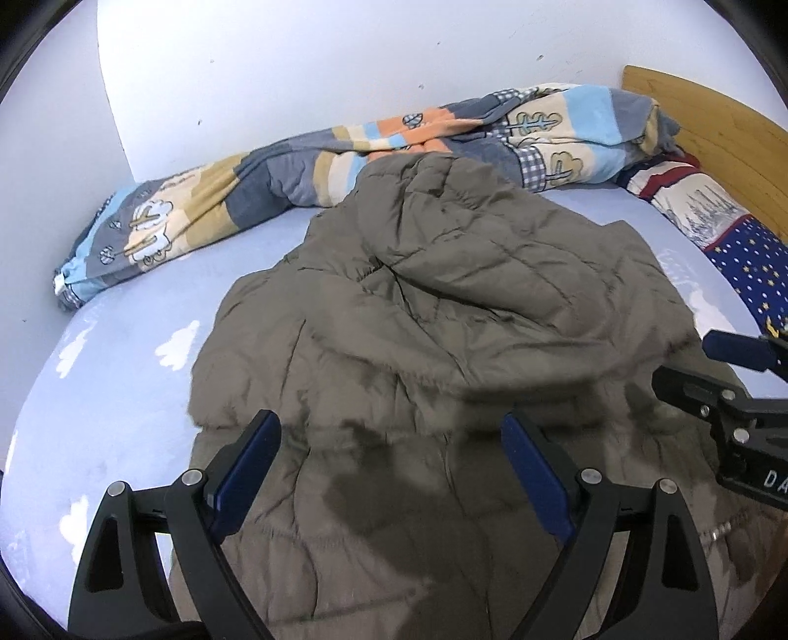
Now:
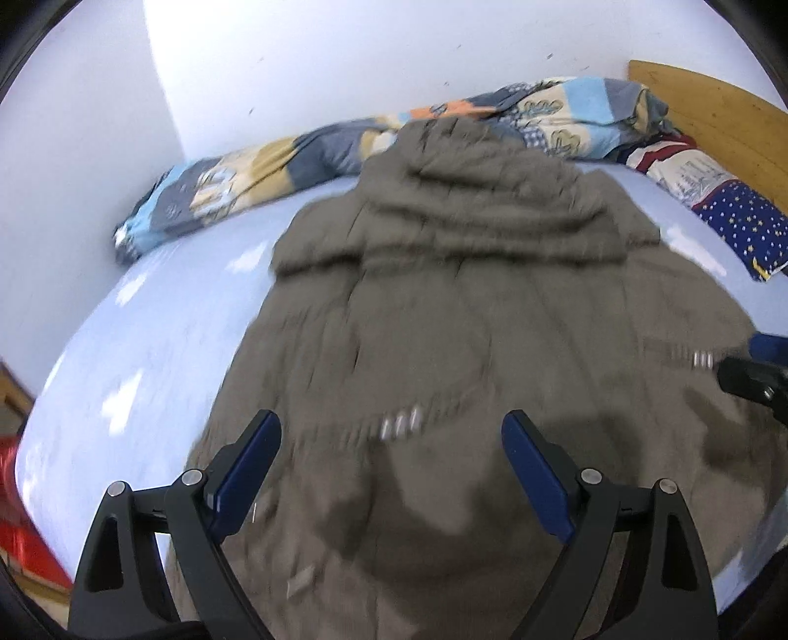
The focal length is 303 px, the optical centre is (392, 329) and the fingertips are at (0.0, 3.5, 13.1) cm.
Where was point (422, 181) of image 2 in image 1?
[394, 280]
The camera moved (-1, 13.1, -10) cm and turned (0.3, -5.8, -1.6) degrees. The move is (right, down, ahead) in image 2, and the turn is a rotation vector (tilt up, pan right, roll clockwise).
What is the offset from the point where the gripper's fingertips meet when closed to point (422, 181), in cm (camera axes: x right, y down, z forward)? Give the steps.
In image 1: (394, 280)
Lens distortion: too large to triangulate
Estimated depth ≈ 29.5 cm
Right of the camera ≈ 3.2 cm
Down from the camera ≈ -15.8 cm
From the fingertips = (right, down, depth) - fingertips = (3.2, -15.8, 29.5) - (0.0, 3.5, 13.1) = (3.2, -19.3, 16.4) cm
If I closed now, would that point be between the fingertips? no
